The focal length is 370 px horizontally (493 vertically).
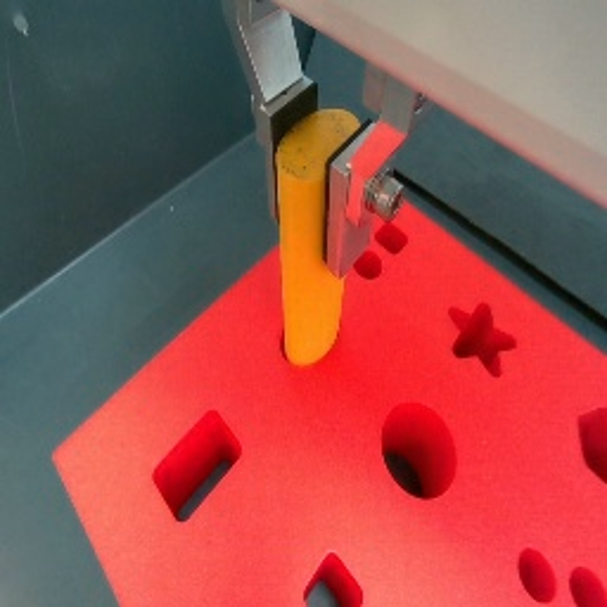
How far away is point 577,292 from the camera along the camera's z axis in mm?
275

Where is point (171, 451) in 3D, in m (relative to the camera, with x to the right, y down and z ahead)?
(-0.057, 0.051, 0.168)

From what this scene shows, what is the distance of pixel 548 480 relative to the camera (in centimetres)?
16.7

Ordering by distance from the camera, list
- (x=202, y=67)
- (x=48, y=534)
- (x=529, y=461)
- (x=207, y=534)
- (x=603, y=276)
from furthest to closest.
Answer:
(x=202, y=67) > (x=603, y=276) > (x=48, y=534) > (x=529, y=461) > (x=207, y=534)

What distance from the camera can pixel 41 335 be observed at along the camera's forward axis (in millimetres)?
250

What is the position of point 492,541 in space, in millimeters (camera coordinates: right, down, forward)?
(82, 75, 154)

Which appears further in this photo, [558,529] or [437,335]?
[437,335]

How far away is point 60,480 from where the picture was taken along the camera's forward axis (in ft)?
0.676

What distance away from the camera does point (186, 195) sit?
1.065ft

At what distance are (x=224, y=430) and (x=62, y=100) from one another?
0.676 ft

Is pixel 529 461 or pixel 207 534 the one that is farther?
pixel 529 461

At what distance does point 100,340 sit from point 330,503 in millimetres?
180

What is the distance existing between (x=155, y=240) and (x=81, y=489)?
0.566 ft

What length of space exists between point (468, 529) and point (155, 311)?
0.216 meters

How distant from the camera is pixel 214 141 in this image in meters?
0.343

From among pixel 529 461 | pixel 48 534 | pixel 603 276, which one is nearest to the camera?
pixel 529 461

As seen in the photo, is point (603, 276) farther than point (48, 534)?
Yes

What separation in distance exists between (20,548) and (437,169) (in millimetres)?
350

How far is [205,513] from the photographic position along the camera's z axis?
154mm

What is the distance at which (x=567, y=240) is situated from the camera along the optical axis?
27.6 centimetres

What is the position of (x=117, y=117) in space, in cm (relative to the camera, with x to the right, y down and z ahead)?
(-13.5, -10.5, 27.7)

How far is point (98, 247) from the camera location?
0.956ft

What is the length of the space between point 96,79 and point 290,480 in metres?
0.246
